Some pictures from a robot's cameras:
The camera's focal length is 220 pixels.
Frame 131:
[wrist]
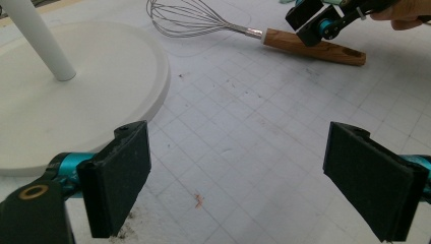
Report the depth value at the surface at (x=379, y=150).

7 centimetres

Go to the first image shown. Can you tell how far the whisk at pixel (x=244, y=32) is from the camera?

28 centimetres

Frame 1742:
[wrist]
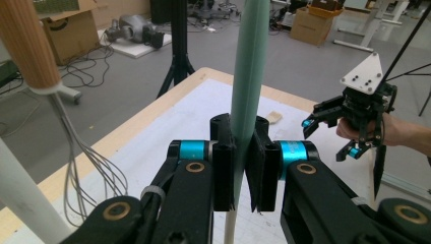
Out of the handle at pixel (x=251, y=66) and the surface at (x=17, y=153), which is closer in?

the handle at pixel (x=251, y=66)

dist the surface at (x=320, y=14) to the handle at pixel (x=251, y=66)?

318 centimetres

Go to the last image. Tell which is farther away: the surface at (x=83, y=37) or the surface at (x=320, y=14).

the surface at (x=320, y=14)

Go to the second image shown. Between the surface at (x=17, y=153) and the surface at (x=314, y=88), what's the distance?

225 centimetres

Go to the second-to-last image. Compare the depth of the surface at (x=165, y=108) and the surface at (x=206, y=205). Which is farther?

the surface at (x=165, y=108)

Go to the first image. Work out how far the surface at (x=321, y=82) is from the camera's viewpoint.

24 centimetres

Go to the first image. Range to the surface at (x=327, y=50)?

25 centimetres

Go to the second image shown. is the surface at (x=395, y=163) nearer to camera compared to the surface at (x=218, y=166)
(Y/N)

N

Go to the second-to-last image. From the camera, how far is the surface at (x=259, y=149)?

19 centimetres

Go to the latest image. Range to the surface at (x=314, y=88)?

205 centimetres

